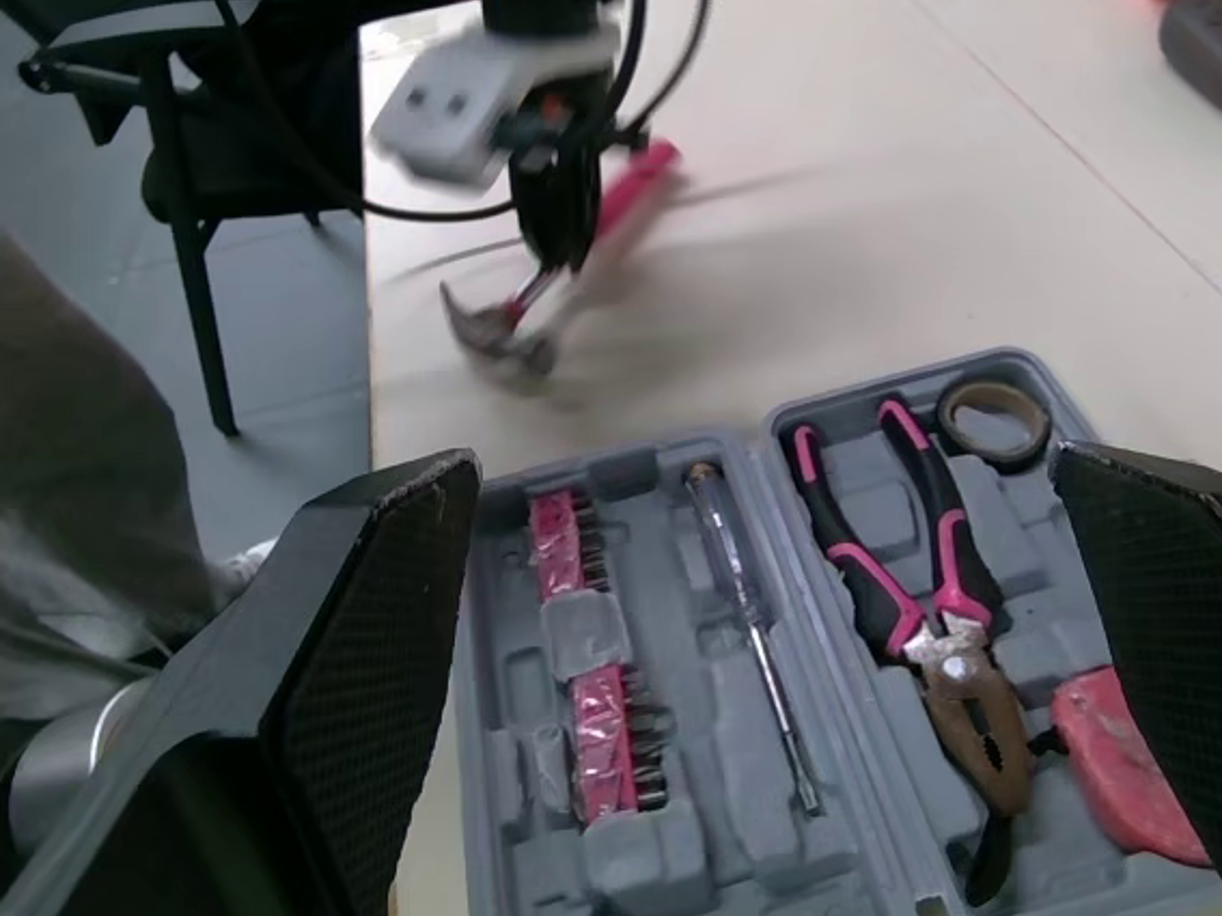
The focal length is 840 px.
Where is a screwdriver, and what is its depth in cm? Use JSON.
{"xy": [705, 481], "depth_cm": 33.1}
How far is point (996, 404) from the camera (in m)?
0.345
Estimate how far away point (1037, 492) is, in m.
0.317
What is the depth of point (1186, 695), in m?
0.076
